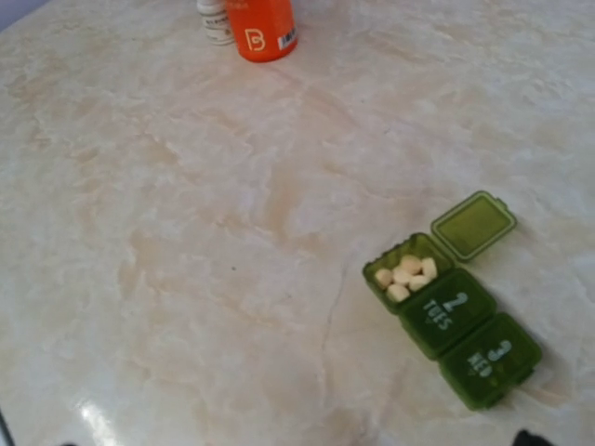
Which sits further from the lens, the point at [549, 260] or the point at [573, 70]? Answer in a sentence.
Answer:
Out of the point at [573, 70] and the point at [549, 260], the one further from the camera is the point at [573, 70].
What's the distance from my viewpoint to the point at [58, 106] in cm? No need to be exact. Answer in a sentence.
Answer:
The point at [58, 106] is at a depth of 42 centimeters.
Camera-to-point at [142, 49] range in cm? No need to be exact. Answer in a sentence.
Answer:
The point at [142, 49] lies at roughly 44 centimeters from the camera.
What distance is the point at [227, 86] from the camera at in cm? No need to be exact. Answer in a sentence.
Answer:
The point at [227, 86] sits 38 centimeters from the camera.
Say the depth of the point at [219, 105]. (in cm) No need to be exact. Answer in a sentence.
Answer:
The point at [219, 105] appears at a camera distance of 36 centimeters.
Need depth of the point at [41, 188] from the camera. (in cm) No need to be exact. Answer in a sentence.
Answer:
The distance between the camera and the point at [41, 188] comes out to 35 centimeters.
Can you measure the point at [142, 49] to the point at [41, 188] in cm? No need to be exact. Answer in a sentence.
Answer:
The segment joining the point at [142, 49] and the point at [41, 188] has a length of 18 centimeters.
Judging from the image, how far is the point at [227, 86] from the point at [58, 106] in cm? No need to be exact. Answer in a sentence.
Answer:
The vector from the point at [227, 86] to the point at [58, 106] has a length of 17 centimeters.
